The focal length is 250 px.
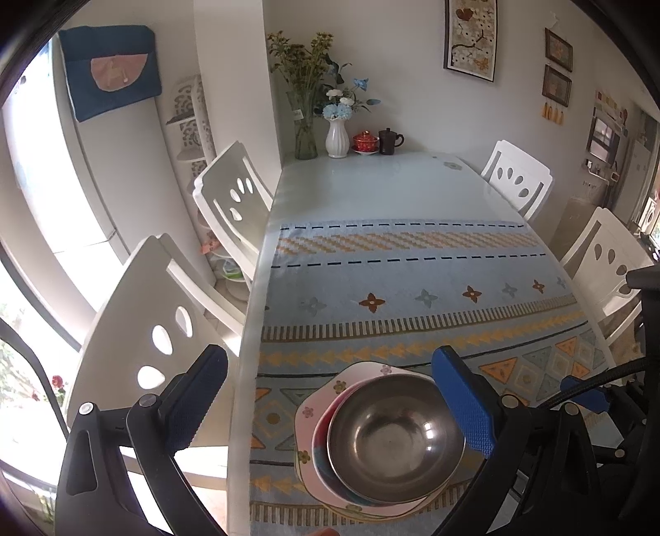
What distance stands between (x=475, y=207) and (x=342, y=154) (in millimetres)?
513

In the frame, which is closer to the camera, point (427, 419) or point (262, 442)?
point (427, 419)

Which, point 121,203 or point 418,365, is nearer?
point 418,365

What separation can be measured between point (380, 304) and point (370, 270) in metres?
0.079

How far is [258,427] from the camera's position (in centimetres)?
26.7

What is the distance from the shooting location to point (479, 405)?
0.065 m

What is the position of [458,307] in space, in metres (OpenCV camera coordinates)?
(0.221, 0.055, 0.382)

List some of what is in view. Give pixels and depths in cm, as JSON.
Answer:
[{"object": "dark mug", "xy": [388, 140], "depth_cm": 85.8}, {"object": "pink flowered plate", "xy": [314, 406], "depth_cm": 25.0}, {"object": "steel bowl", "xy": [392, 437], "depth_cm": 19.1}, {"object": "white table", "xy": [371, 186], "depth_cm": 69.5}, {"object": "red lidded cup", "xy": [365, 142], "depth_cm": 84.9}]

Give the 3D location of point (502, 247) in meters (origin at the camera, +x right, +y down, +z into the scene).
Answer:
(0.412, -0.065, 0.489)

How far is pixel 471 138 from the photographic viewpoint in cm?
88.1

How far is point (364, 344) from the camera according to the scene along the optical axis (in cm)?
34.8

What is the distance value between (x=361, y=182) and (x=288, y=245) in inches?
13.59

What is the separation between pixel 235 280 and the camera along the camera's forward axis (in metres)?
1.186

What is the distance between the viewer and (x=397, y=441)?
0.619 ft

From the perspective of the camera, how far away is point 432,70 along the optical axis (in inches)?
26.96

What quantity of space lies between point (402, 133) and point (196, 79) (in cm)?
80.4

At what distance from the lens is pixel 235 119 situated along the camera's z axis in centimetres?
67.6

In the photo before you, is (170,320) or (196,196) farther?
(196,196)
